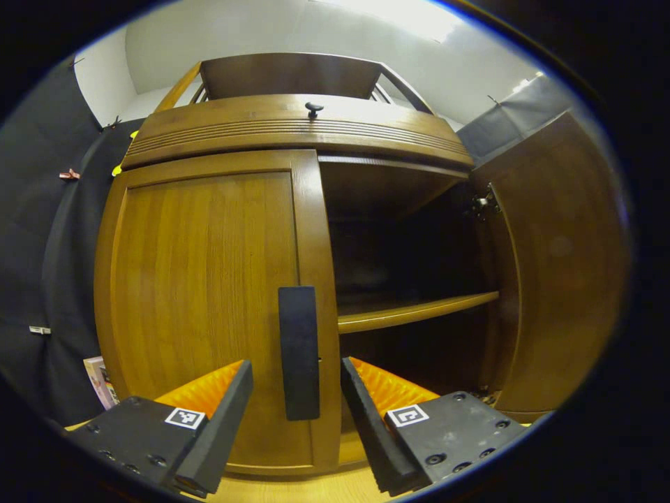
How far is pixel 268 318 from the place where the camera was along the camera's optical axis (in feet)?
0.647

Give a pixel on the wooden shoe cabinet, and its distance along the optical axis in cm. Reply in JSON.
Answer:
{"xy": [295, 128], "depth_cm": 25.2}

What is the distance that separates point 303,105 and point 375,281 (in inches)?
19.37

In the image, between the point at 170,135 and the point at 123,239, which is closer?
the point at 123,239

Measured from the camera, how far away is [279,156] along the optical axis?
0.236m

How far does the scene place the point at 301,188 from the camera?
23.2cm

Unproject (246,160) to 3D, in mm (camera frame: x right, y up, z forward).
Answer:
(-99, 122, 226)

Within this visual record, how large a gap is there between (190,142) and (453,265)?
1.601 feet

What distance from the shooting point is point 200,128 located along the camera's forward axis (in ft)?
0.738

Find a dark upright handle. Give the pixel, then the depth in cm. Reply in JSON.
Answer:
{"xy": [298, 335], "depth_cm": 17.5}

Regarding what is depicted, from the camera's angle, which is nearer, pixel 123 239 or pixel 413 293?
pixel 123 239

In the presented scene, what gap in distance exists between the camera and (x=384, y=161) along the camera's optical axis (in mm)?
285

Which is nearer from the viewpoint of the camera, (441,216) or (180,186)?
(180,186)

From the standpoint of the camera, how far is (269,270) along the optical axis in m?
0.208

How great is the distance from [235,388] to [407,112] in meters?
0.488

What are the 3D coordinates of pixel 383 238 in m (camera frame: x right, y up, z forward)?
(0.137, 0.041, 0.614)

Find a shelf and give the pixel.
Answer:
(414, 311)

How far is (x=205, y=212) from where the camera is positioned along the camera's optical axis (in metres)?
0.204

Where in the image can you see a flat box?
(100, 380)

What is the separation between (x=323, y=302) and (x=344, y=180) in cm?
21.8

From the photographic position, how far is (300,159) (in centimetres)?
24.1
